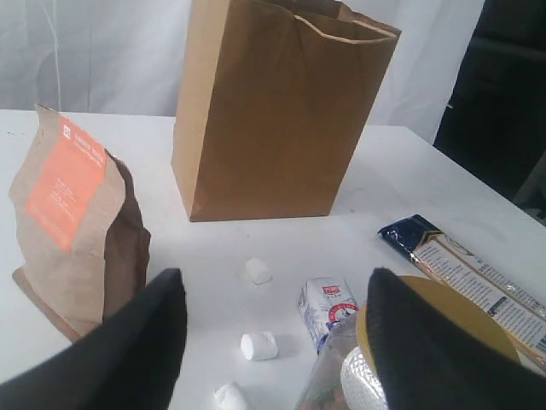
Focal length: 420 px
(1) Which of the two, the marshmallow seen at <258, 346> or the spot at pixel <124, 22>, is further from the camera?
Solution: Between the spot at pixel <124, 22> and the marshmallow seen at <258, 346>, the one that lies farther from the camera is the spot at pixel <124, 22>.
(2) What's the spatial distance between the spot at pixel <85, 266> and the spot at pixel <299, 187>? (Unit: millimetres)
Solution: As the crow flies, the spot at pixel <85, 266> to the spot at pixel <299, 187> is 307 millimetres.
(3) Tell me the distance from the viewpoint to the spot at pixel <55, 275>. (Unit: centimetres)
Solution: The camera sees the spot at pixel <55, 275> at a depth of 33.6 centimetres.
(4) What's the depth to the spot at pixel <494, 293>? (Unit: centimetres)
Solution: From the lens, the spot at pixel <494, 293> is about 52.7 centimetres away.
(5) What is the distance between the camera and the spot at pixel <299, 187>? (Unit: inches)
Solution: From the lens, the spot at pixel <299, 187> is about 22.1 inches away.
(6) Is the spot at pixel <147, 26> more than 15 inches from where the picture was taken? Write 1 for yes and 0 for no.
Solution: 1
